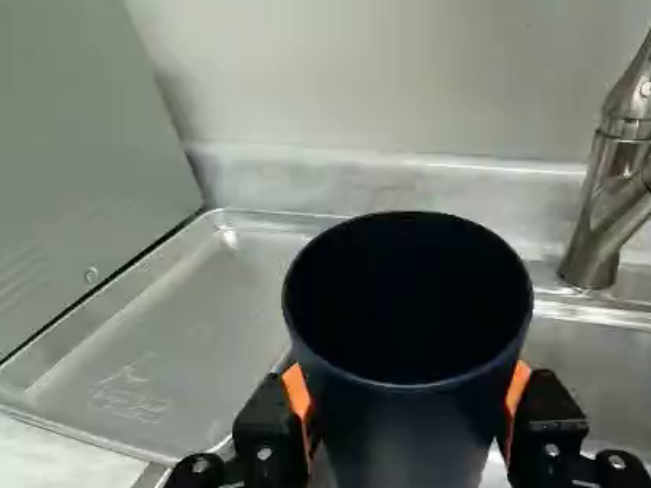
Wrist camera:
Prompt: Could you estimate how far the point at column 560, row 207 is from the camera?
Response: 39.9 cm

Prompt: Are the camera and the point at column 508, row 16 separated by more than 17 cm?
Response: Yep

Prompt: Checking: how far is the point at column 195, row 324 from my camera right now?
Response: 41.2 cm

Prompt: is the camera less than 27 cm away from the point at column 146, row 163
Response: Nope

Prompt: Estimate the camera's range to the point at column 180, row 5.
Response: 49.8 cm

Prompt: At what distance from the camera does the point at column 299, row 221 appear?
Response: 52.7 cm

